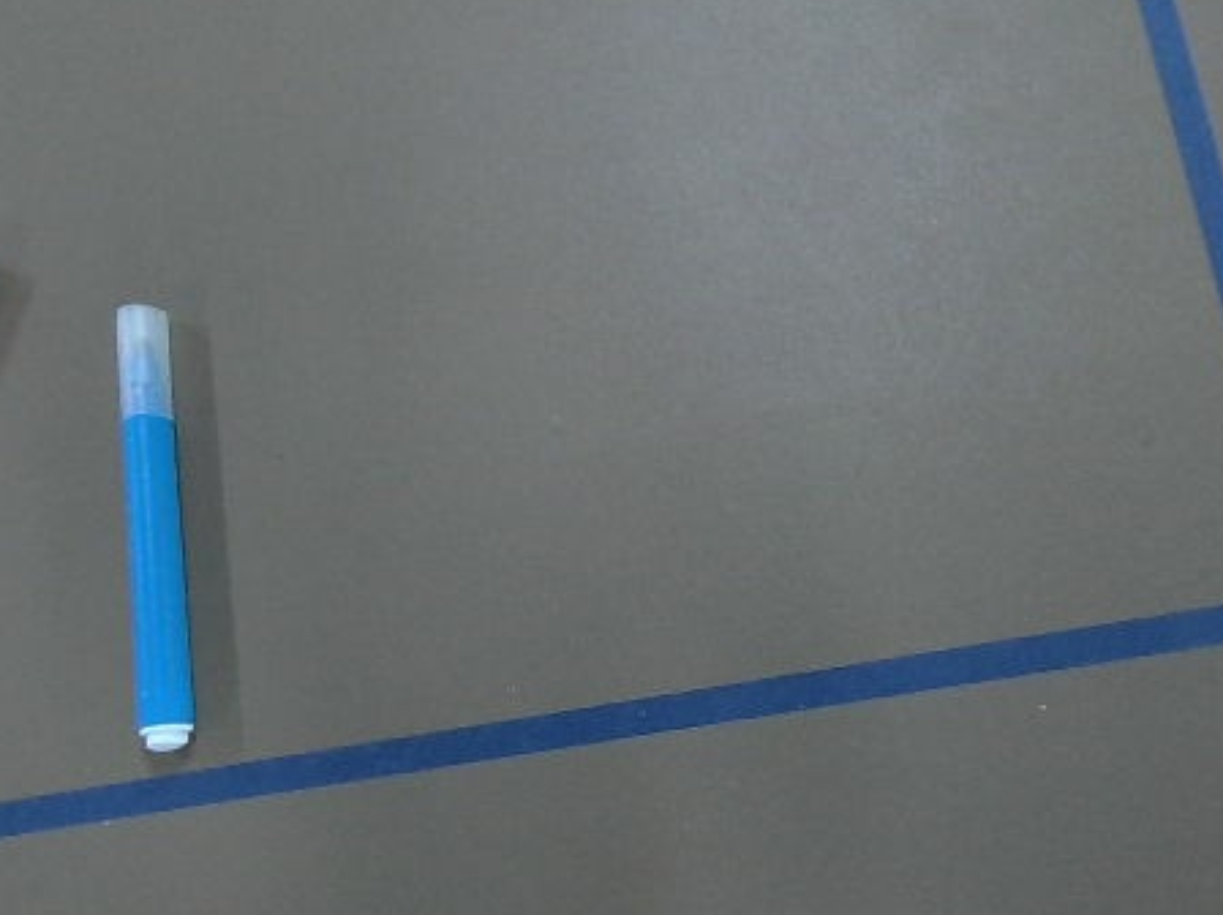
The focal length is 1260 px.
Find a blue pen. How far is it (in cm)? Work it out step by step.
Pixel: (143, 325)
Edge pixels: (144, 305), (167, 751)
Apparent size = sqrt((167 - 144)^2 + (751 - 305)^2) = 447 px
Actual size: about 13.4 cm
Depth = focal length * actual size / apparent size = 1260 * 13.4 / 447 = 37.8 cm
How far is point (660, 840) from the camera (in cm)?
33.8
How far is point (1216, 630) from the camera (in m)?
0.33
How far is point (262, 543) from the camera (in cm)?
37.1
